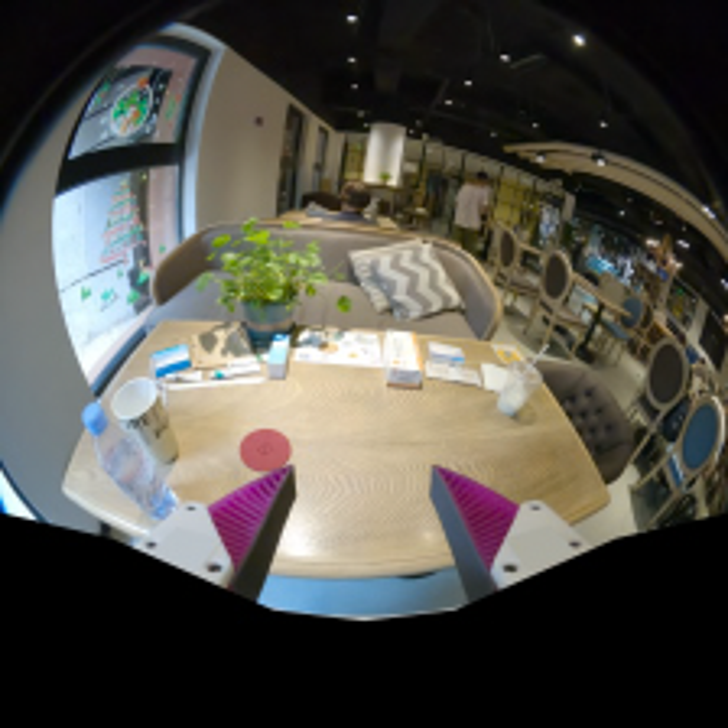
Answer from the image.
### Where in the image do you see a light grey upholstered sofa, and how far from the camera (in m)? Not visible? Then just say none.
(329, 303), 1.39 meters

### Quick one: depth of the leafy green plant? Not visible? Then just say none.
0.56 meters.

### Tell me how far it is between the small pale cup at pixel (511, 388) and point (420, 258). Not visible? Then just say none.
1.05 meters.

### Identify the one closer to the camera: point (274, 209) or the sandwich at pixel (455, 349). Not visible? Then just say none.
none

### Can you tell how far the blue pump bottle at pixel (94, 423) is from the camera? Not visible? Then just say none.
none

